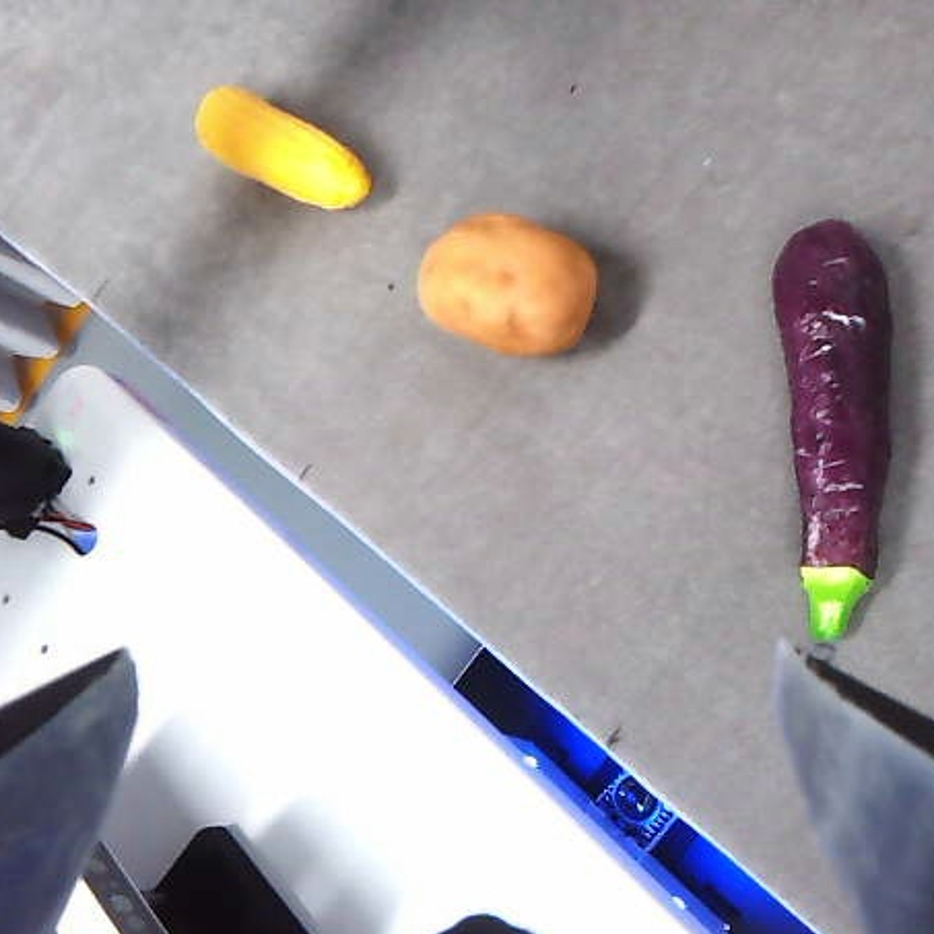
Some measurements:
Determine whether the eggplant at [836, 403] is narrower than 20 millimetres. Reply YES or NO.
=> NO
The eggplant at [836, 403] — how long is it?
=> 153 millimetres
